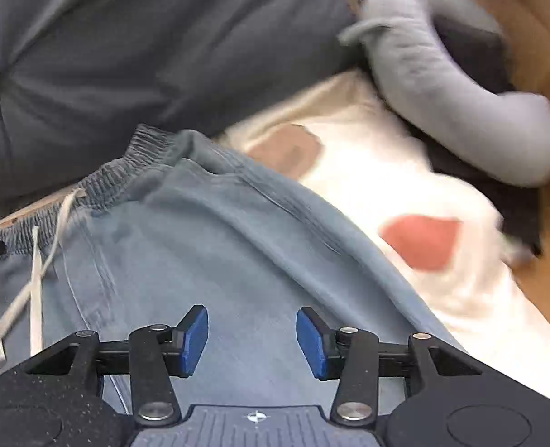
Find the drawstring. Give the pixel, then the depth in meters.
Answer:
(35,271), 0.282 meters

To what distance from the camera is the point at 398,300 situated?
0.226 meters

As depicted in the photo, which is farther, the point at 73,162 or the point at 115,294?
the point at 73,162

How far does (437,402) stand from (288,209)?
24.4cm

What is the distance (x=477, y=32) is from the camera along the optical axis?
1.062 ft

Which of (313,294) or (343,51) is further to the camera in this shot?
(343,51)

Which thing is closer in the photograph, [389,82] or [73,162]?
[389,82]

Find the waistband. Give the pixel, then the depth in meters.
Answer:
(117, 180), 0.349 meters

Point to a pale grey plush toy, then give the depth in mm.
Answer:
(443, 76), 267 mm

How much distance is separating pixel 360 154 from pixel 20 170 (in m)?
0.404

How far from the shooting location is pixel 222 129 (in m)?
0.387

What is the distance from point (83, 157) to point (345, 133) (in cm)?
30.5

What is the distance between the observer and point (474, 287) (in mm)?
263

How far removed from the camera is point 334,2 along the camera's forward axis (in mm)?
317

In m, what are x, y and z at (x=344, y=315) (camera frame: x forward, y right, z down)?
(0.242, 0.052, 0.068)

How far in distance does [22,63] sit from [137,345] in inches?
15.65

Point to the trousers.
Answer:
[217, 244]

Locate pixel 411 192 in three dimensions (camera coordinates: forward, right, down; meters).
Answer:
(0.292, 0.125, -0.029)

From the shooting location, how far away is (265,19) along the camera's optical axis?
0.310 meters

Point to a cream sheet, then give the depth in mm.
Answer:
[411, 180], 298 mm

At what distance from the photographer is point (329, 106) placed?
365mm

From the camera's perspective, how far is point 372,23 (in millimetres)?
282
